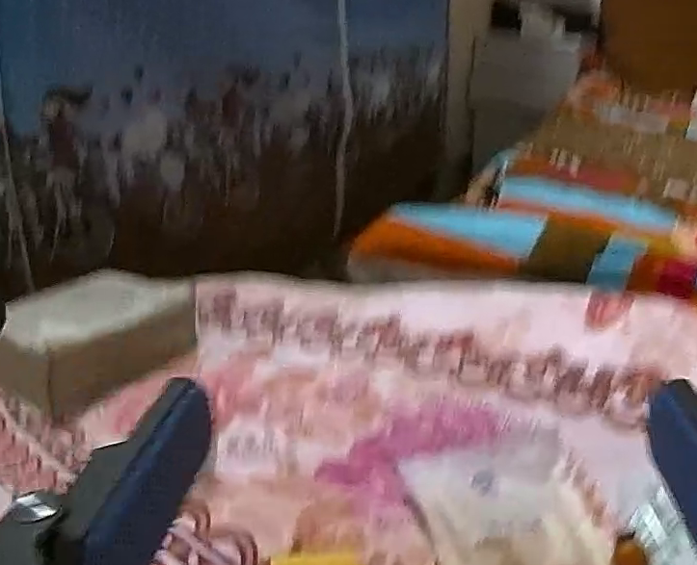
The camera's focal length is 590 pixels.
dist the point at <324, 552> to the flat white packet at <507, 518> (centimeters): 6.4
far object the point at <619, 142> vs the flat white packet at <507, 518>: point at <619, 142>
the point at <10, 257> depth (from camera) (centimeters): 77.8
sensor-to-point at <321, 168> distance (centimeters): 128.8
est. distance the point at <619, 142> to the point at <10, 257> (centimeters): 134.4
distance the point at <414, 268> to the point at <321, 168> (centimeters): 69.6
